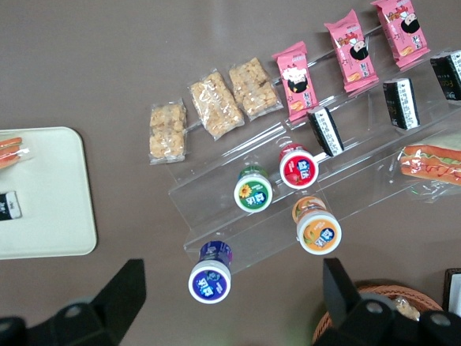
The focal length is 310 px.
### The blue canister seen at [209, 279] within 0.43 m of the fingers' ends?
Yes.

